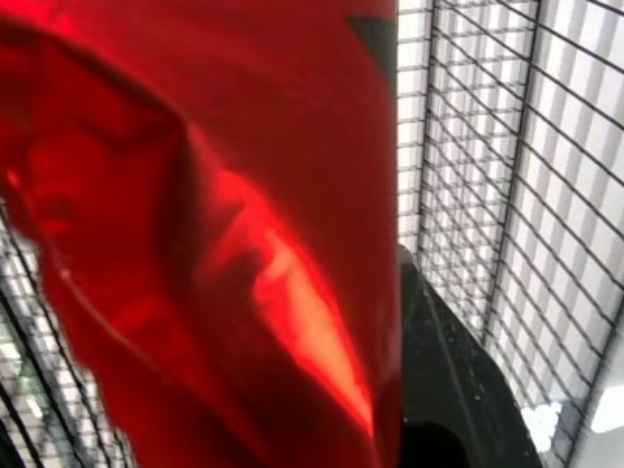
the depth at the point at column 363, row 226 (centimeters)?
The depth is 7 cm.
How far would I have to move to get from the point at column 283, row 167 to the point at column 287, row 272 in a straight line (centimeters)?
Looks like 1 cm.
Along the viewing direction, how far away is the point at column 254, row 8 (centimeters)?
6 cm from the camera.
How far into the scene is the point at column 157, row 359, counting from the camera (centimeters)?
Approximately 6 cm.
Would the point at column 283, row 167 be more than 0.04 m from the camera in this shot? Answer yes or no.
Yes
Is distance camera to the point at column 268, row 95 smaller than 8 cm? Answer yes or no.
Yes
